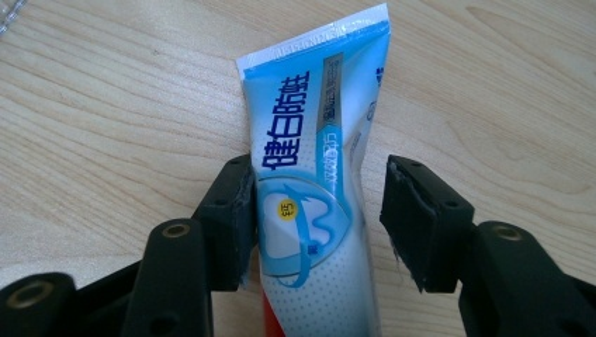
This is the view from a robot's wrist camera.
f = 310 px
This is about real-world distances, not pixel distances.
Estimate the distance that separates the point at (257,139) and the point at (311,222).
0.026 metres
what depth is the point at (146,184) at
0.109 metres
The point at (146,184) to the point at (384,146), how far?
0.093 metres
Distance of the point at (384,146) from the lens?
0.128 metres
